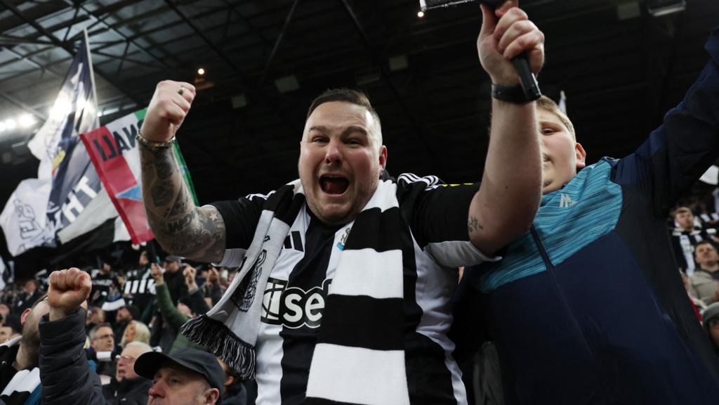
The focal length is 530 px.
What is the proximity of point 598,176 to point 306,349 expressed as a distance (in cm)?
97

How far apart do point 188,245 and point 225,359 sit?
339 millimetres

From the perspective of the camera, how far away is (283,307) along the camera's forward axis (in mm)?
1490

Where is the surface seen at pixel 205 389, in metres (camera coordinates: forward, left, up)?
(2.80, 0.82, -1.00)

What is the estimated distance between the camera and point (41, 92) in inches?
433

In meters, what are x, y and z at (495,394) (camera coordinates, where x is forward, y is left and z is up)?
(3.27, -0.84, -1.19)

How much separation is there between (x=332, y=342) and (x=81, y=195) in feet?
16.7

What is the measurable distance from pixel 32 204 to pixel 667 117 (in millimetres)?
7101

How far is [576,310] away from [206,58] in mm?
9563

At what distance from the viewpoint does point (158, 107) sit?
54.9 inches

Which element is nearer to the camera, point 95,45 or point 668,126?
point 668,126

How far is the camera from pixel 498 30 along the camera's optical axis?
1.17 m

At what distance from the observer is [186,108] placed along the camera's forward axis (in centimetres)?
143

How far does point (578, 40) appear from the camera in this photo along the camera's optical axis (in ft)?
30.0

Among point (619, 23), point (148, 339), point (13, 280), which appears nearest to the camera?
point (148, 339)

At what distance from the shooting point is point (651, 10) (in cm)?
757

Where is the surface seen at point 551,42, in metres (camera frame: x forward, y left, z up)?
(9.09, -3.32, 2.76)

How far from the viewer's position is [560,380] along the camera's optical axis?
137 centimetres

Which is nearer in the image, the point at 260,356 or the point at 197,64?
the point at 260,356

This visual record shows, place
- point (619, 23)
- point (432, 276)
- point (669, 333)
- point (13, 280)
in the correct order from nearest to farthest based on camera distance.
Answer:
point (669, 333)
point (432, 276)
point (619, 23)
point (13, 280)

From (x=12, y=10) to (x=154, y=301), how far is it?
18.7 feet

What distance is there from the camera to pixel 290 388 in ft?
4.53

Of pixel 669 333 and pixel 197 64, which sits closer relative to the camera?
pixel 669 333
